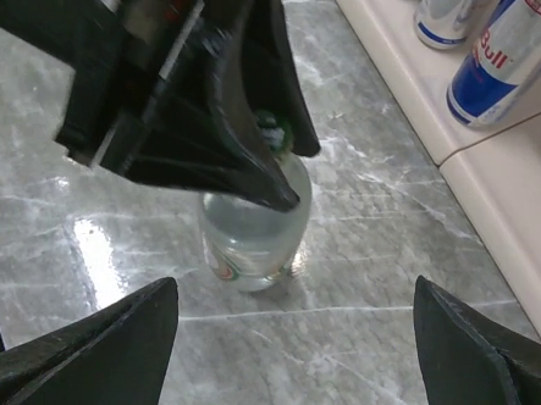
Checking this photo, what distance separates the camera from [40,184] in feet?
1.316

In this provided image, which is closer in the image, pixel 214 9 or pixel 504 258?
pixel 214 9

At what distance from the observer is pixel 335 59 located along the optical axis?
442 millimetres

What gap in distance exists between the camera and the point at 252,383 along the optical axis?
1.146ft

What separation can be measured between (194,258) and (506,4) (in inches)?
11.02

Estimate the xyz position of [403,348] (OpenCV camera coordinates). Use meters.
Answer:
(0.103, 0.112, 0.357)

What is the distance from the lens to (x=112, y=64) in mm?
148

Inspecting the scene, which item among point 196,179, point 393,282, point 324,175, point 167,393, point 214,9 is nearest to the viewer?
point 214,9

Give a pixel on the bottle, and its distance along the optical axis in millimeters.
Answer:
[252,234], 250 millimeters

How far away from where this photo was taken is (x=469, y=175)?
1.243ft

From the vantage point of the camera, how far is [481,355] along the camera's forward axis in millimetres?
83

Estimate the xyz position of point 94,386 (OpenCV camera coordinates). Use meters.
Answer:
(-0.035, 0.036, 0.095)

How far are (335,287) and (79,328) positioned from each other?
28.7 cm

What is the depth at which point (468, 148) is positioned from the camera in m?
0.386

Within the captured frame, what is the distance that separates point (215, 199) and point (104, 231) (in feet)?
0.576

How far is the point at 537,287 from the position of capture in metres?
0.349

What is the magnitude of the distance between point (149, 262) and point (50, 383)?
30.6cm

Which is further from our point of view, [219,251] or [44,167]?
[44,167]
